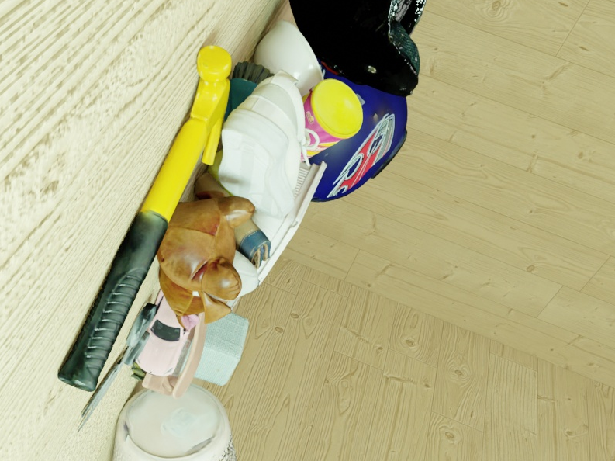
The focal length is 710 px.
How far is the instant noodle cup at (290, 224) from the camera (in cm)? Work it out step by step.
Edge pixels: (323, 163), (258, 283)
True size across the view ~ 19.0 cm
Size in pixels = sqrt((323 - 258)**2 + (283 - 163)**2) = 136 px
Depth = focal length * true size / size in pixels = 710 * 19.0 / 136 = 99.2 cm
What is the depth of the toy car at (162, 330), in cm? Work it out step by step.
Edge pixels: (166, 298), (141, 369)
True size across the view ~ 9.2 cm
Size in pixels = sqrt((166 - 141)**2 + (369 - 298)**2) = 75 px
Depth = focal length * true size / size in pixels = 710 * 9.2 / 75 = 87.1 cm
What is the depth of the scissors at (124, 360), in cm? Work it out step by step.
Edge pixels: (153, 303), (80, 430)
True size across the view ~ 16.2 cm
Size in pixels = sqrt((153 - 80)**2 + (430 - 303)**2) = 146 px
Depth = focal length * true size / size in pixels = 710 * 16.2 / 146 = 78.8 cm
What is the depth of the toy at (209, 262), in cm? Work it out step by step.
Edge pixels: (207, 198), (186, 329)
True size across the view ~ 14.7 cm
Size in pixels = sqrt((207 - 186)**2 + (329 - 198)**2) = 133 px
Depth = focal length * true size / size in pixels = 710 * 14.7 / 133 = 78.5 cm
